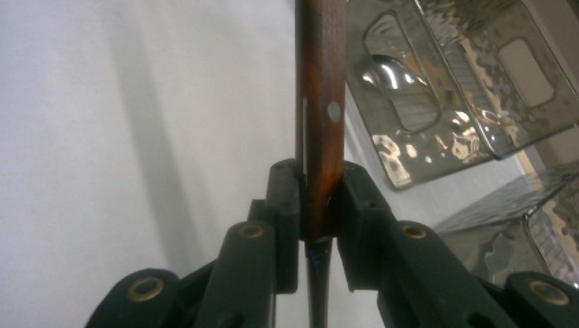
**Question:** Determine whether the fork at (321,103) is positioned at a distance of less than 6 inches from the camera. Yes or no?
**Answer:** yes

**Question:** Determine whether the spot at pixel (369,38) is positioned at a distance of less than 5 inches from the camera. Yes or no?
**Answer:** no

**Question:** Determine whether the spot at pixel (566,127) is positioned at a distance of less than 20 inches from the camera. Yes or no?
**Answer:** yes

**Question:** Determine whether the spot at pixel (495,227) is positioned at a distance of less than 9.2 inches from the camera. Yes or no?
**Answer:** yes

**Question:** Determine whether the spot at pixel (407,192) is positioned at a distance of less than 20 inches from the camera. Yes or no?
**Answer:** yes

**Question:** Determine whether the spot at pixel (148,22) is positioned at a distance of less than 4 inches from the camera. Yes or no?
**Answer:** no

